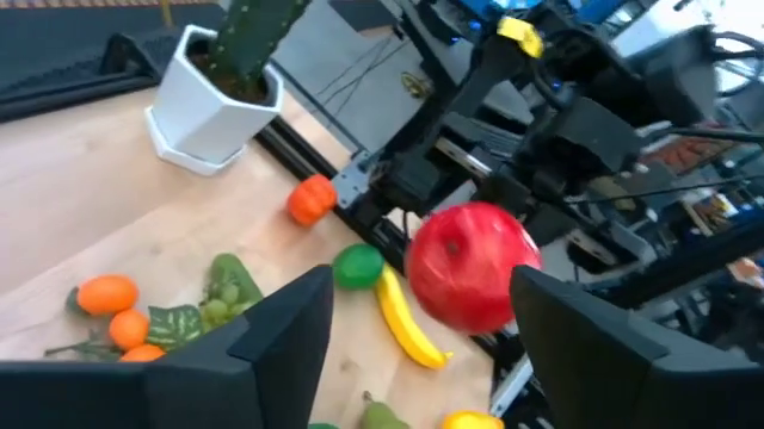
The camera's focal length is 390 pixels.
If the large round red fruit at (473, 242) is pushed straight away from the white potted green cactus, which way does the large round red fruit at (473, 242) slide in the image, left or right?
Right
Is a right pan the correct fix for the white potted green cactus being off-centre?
No
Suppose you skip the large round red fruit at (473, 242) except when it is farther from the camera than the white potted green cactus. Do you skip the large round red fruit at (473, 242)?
Yes
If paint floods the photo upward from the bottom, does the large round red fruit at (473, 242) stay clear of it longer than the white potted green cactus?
No
